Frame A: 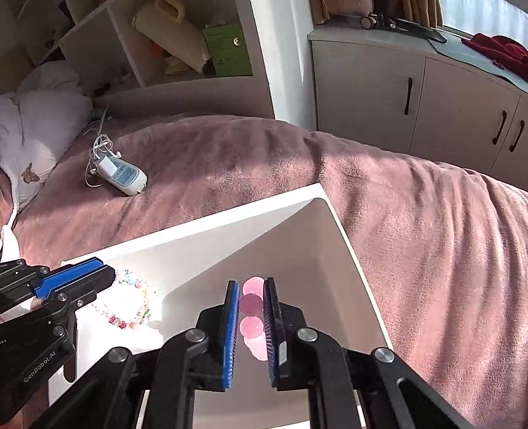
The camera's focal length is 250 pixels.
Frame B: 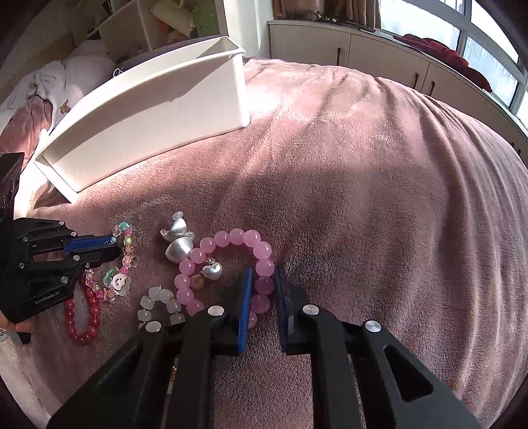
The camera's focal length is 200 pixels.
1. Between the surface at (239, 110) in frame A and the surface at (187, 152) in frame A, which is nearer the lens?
surface at (187, 152) in frame A
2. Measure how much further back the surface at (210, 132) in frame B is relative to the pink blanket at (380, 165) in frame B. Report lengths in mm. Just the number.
52
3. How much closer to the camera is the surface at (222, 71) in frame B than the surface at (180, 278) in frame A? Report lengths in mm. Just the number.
101
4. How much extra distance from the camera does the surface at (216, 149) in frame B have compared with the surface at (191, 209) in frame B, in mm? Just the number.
35
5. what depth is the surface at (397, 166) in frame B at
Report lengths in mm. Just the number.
159
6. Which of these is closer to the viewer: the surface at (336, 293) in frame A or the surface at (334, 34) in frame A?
surface at (336, 293) in frame A
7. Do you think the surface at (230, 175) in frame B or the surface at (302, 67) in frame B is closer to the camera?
surface at (230, 175) in frame B
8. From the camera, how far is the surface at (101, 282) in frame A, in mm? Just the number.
145
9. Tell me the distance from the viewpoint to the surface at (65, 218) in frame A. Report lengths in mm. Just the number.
419
